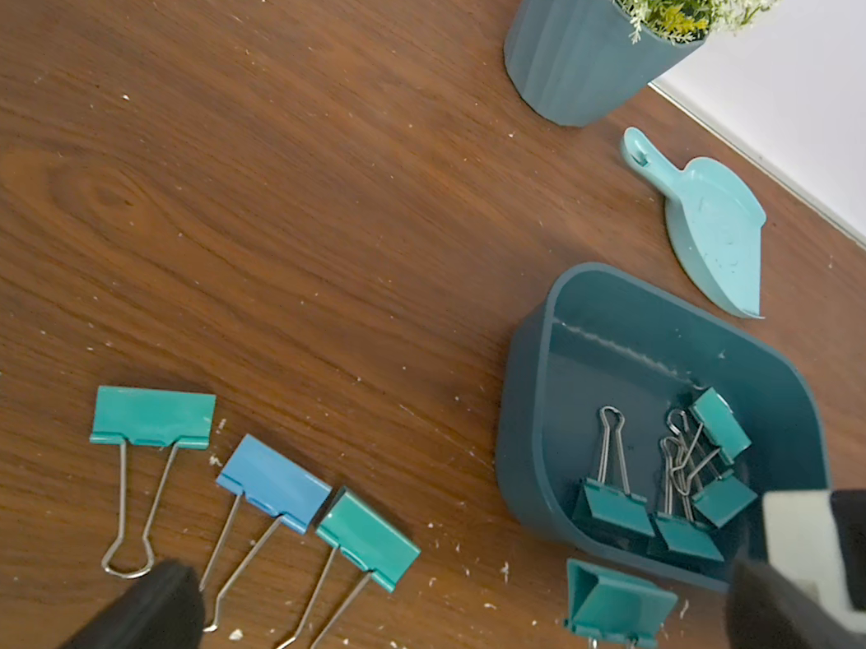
Question: Is the claw right of the plant pot at (x=579, y=67)?
Answer: no

Question: Assuming the plant pot at (x=579, y=67) stays put, should the dark teal storage box at (x=616, y=345) be carried down or up in the picture to reach it?
Answer: up

Question: Using the plant pot at (x=579, y=67) as the anchor, which vertical direction in the image is the teal clip at (x=139, y=416)? Answer up or down.
Answer: down

Question: Which vertical direction in the frame gets the plant pot at (x=579, y=67) over to the blue clip at (x=260, y=475)?
Answer: down

Question: to line up with the blue clip at (x=260, y=475), should the gripper go left or right?
Answer: left

